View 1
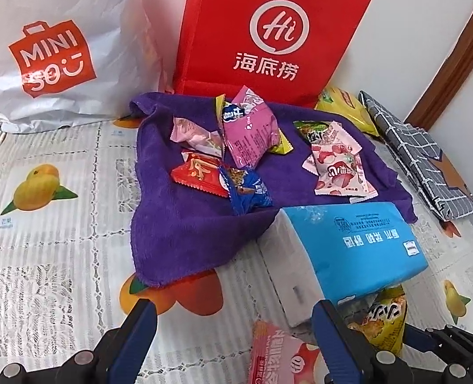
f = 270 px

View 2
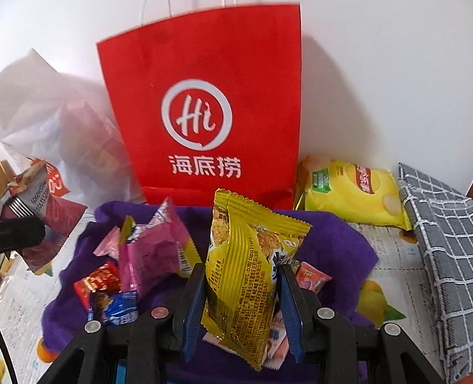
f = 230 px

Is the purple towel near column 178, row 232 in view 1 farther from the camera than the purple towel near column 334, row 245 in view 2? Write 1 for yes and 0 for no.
0

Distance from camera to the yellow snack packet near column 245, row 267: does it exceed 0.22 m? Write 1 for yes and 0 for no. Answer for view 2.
0

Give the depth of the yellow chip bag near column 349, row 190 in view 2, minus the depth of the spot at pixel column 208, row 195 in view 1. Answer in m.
0.040 m

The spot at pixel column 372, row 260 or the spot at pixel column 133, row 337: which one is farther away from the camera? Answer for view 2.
the spot at pixel column 372, row 260

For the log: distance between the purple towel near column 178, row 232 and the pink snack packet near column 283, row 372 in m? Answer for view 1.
about 0.131 m

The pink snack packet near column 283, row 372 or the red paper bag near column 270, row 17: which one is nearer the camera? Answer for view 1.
the pink snack packet

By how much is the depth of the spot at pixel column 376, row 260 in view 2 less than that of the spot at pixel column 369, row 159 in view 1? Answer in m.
0.168 m

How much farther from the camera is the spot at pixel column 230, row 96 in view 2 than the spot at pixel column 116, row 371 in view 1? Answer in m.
0.155 m

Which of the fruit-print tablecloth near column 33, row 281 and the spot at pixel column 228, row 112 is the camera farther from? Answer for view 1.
the spot at pixel column 228, row 112

